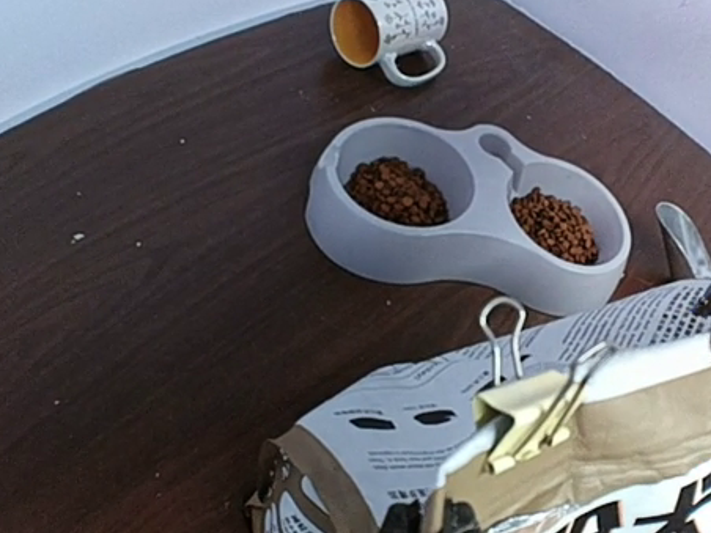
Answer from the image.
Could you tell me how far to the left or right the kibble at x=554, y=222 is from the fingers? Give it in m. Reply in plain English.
The side-to-side move that centers the gripper on the kibble at x=554, y=222 is 0.117 m to the right.
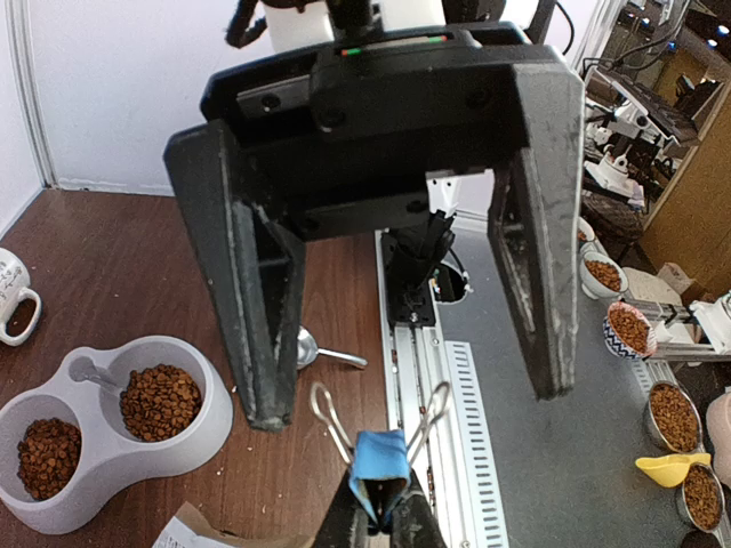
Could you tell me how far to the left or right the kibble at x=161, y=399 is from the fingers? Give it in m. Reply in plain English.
The side-to-side move that centers the gripper on the kibble at x=161, y=399 is 0.231 m to the left.
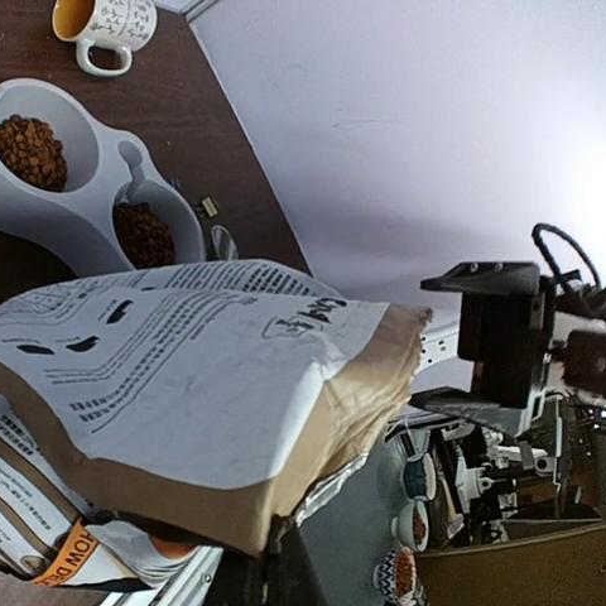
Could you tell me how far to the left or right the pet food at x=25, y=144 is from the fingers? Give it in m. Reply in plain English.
The side-to-side move that centers the gripper on the pet food at x=25, y=144 is 0.222 m to the left.
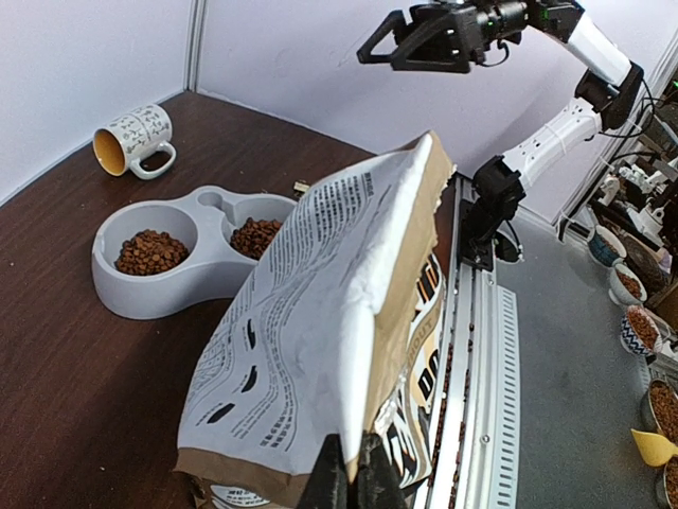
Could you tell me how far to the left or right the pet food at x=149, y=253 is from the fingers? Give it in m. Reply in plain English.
The side-to-side move that centers the gripper on the pet food at x=149, y=253 is 0.243 m to the left.
